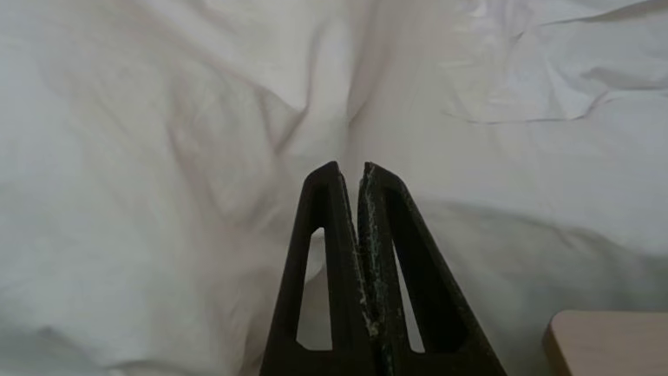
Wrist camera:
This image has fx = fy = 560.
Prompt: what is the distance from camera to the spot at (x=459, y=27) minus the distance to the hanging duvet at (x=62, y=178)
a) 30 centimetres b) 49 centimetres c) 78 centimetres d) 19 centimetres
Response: a

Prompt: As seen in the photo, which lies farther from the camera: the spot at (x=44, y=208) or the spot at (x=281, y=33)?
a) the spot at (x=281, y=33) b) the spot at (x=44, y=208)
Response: a

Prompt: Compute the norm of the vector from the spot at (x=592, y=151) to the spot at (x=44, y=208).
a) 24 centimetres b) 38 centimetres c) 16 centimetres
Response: b

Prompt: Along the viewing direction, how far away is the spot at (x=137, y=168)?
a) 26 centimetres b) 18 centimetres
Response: a

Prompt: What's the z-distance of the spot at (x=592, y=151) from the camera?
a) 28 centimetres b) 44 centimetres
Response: b

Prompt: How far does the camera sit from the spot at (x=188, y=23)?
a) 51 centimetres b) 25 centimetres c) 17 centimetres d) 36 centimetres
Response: d

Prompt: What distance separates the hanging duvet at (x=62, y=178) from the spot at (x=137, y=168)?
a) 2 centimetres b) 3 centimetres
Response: b

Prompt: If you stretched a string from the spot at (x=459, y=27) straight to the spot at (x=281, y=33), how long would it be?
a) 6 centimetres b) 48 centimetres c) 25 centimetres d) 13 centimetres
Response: c

